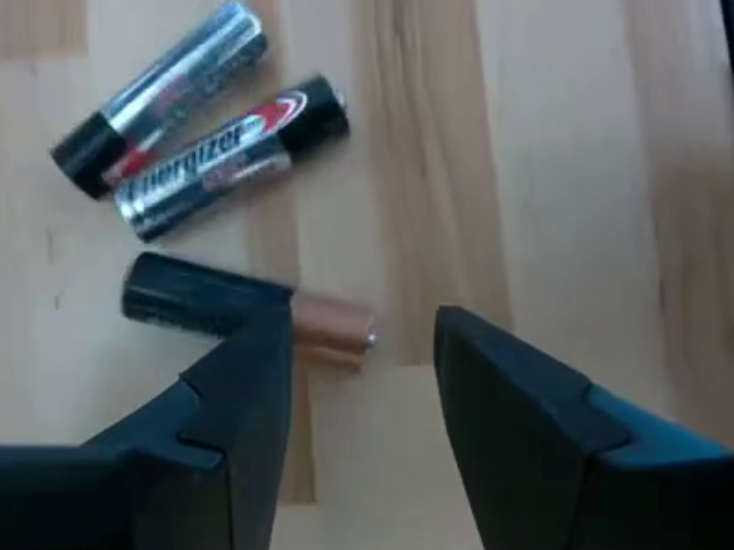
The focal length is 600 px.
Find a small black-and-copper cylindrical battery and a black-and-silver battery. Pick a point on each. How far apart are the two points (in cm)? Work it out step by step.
Small black-and-copper cylindrical battery: at (181, 294), depth ≈ 11.6 cm
Black-and-silver battery: at (104, 152), depth ≈ 11.8 cm
Difference in the image plane ≈ 3.2 cm
Depth difference = 11.8 − 11.6 = 0.2 cm
Straight-line distance = √(difference in the image plane² + depth difference²) = √(3.2² + 0.2²) = 3.2 cm
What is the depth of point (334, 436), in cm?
12.3
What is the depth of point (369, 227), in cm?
12.7
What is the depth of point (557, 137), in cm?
12.8
